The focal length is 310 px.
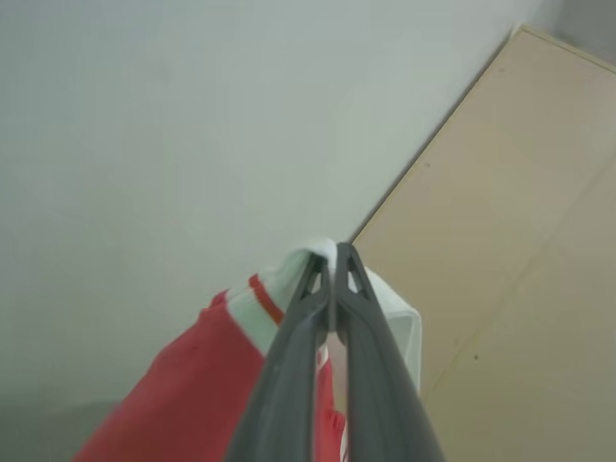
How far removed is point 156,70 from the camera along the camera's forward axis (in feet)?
1.045

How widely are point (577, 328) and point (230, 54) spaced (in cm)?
70.6

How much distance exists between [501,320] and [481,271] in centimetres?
10.2

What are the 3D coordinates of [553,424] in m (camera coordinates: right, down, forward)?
(0.430, 0.340, 0.487)

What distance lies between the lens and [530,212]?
0.604 meters

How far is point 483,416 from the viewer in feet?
1.741

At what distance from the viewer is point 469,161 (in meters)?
0.680

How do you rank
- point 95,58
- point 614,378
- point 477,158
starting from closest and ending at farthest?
point 95,58 → point 614,378 → point 477,158

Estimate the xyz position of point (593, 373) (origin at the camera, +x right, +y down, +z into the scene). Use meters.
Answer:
(0.502, 0.250, 0.487)

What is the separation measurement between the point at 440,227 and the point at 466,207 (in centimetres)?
7.0

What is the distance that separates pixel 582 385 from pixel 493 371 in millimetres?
147

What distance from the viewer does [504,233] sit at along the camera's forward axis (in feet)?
2.007

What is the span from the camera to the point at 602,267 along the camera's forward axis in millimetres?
531

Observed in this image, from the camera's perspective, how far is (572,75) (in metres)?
0.643

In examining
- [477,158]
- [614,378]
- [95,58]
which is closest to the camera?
[95,58]

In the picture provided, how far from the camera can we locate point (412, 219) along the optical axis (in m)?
0.697

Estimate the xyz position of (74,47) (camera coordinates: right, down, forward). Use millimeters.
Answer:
(-200, -157, 274)

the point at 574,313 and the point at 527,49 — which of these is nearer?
the point at 574,313

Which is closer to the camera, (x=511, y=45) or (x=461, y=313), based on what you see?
(x=461, y=313)

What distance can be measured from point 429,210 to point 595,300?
0.352 meters

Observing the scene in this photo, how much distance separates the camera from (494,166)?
656 mm

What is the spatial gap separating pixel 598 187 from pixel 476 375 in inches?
17.54
